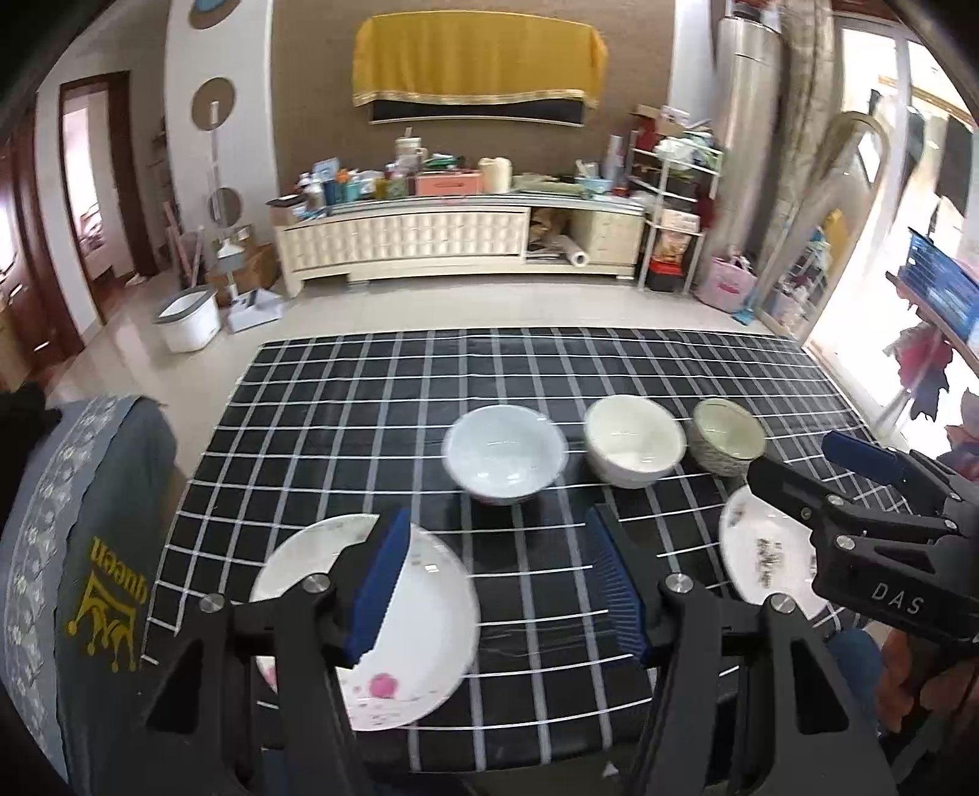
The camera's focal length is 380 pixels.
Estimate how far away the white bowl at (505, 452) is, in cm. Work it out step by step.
Actual size ≈ 10.4 cm
Edge pixels: (477, 410), (532, 495)
Size in the image = √((532 − 477)² + (495 − 410)²) = 101 px
Depth = focal length × actual size / size in the image = 380 × 10.4 / 101 = 39.1 cm
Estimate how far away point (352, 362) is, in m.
0.526
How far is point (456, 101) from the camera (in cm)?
128.1
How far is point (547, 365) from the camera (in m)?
0.540
